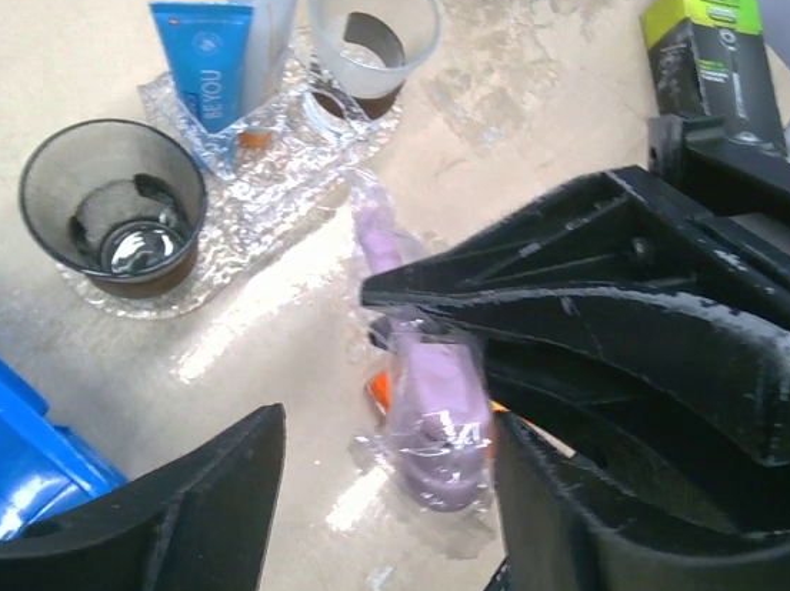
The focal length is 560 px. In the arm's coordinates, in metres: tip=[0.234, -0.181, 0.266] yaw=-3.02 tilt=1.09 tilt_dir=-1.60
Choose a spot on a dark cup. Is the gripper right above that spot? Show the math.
Dark cup: at (112, 192)
Going straight down, the gripper lands at: (386, 417)
Gap right in the image: about -0.118 m
Gap up in the image: about 0.136 m
Image right, in the arm's axes = (cos(yaw), sin(yaw)) = (cos(-3.02), sin(-3.02)) = (-0.993, -0.121)
Image up, in the arm's axes = (-sin(yaw), cos(yaw)) = (0.121, -0.993)
Move = gap right * image right + gap up * image up = -0.118 * (-0.993, -0.121) + 0.136 * (0.121, -0.993) = (0.134, -0.121) m
New position = tip + move = (0.234, -0.181) + (0.134, -0.121) = (0.368, -0.302) m
Length of the move = sqrt(0.134^2 + (-0.121)^2) = 0.181 m
Lined up (within 0.02 m)? 0.181 >= 0.02, so no
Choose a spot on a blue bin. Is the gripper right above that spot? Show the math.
Blue bin: at (23, 470)
Going straight down, the gripper lands at: (386, 417)
Gap right in the image: about -0.161 m
Gap up in the image: about -0.021 m
Image right, in the arm's axes = (cos(yaw), sin(yaw)) = (cos(-3.02), sin(-3.02)) = (-0.993, -0.121)
Image up, in the arm's axes = (-sin(yaw), cos(yaw)) = (0.121, -0.993)
Move = gap right * image right + gap up * image up = -0.161 * (-0.993, -0.121) + (-0.021) * (0.121, -0.993) = (0.157, 0.040) m
New position = tip + move = (0.234, -0.181) + (0.157, 0.040) = (0.391, -0.141) m
Length of the move = sqrt(0.157^2 + 0.040^2) = 0.162 m
Lined up (within 0.02 m)? 0.162 >= 0.02, so no
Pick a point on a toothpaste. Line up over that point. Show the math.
Toothpaste: at (203, 34)
Going straight down, the gripper lands at: (386, 417)
Gap right in the image: about -0.069 m
Gap up in the image: about 0.190 m
Image right, in the arm's axes = (cos(yaw), sin(yaw)) = (cos(-3.02), sin(-3.02)) = (-0.993, -0.121)
Image up, in the arm's axes = (-sin(yaw), cos(yaw)) = (0.121, -0.993)
Move = gap right * image right + gap up * image up = -0.069 * (-0.993, -0.121) + 0.190 * (0.121, -0.993) = (0.092, -0.180) m
New position = tip + move = (0.234, -0.181) + (0.092, -0.180) = (0.326, -0.361) m
Length of the move = sqrt(0.092^2 + (-0.180)^2) = 0.202 m
Lined up before the move (within 0.02 m)? 0.202 >= 0.02, so no
